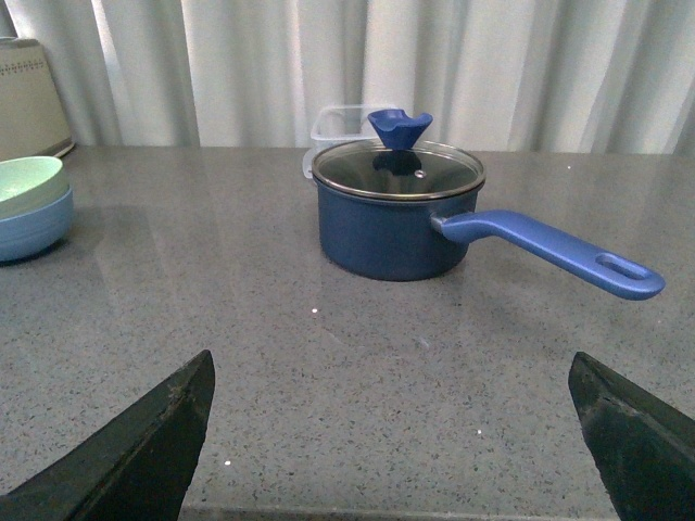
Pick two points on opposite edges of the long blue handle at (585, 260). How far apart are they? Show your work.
Physical size ≈ 15.7 cm
Edges: (451, 216), (664, 286)
Apparent size = √((664 − 451)² + (286 − 216)²) = 224 px
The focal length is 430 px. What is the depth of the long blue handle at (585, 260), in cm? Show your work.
Distance = focal length × physical size / apparent size = 430 × 15.7 / 224 = 30.1 cm
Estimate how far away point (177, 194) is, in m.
0.61
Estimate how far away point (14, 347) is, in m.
0.34
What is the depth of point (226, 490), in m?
0.24
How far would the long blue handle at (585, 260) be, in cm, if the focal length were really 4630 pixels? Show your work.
Distance = focal length × physical size / apparent size = 4630 × 15.7 / 224 = 324.5 cm
